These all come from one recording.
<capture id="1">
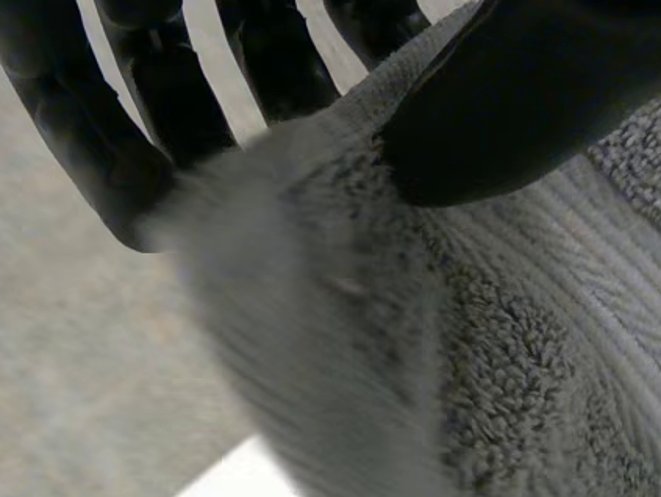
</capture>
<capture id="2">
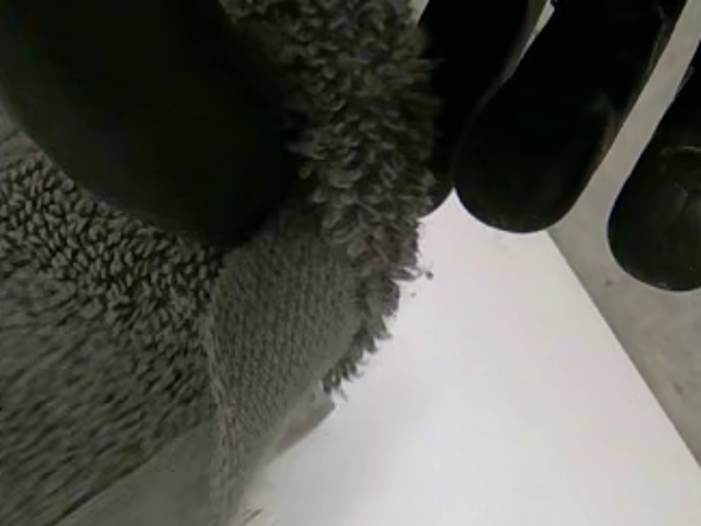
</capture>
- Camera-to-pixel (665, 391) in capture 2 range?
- Roughly 629 mm.
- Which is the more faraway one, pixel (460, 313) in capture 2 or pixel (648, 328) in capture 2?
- Pixel (648, 328) in capture 2.
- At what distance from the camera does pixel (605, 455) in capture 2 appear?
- Roughly 534 mm.
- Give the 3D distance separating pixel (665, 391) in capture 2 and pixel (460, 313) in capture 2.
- Roughly 223 mm.
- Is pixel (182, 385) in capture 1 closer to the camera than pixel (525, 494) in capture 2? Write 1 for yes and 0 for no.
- 0
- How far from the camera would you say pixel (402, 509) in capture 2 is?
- Roughly 384 mm.
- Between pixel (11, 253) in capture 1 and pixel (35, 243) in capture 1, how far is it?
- Roughly 23 mm.
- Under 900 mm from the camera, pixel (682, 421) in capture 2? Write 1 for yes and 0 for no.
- 1
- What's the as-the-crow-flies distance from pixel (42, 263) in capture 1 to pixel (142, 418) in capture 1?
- Roughly 178 mm.
